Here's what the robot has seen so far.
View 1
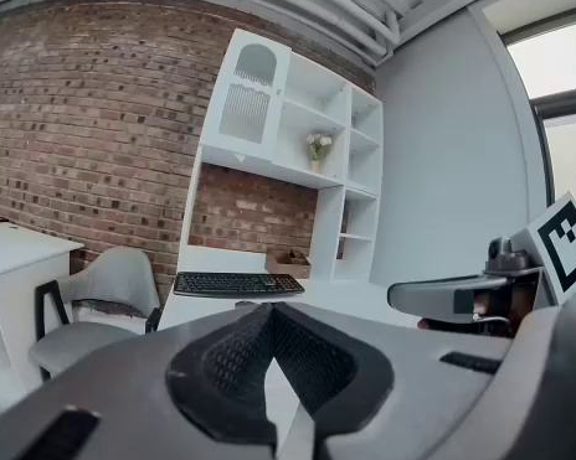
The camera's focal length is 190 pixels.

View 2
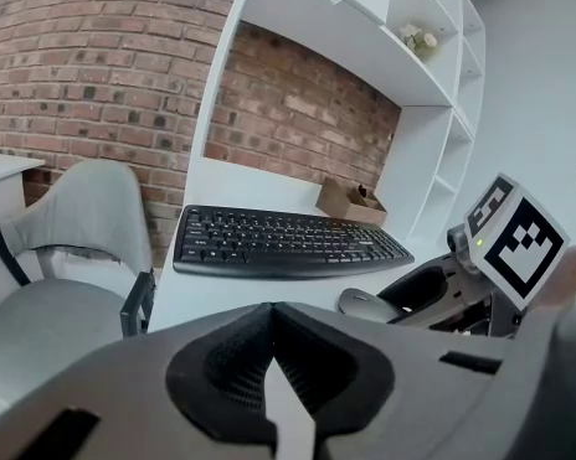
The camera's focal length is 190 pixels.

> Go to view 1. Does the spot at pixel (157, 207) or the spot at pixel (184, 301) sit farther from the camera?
spot at pixel (157, 207)
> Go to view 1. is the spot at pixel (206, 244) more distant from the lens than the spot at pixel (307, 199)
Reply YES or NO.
NO
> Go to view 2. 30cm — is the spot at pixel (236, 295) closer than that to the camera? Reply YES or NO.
YES
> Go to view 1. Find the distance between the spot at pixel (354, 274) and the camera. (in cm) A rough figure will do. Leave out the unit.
114
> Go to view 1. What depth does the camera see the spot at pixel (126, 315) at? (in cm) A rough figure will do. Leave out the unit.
80
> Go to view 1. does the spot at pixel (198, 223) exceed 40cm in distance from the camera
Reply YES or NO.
YES
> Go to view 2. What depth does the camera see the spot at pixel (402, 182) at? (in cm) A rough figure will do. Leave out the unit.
66
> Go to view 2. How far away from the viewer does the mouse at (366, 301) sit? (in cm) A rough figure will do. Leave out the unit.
21
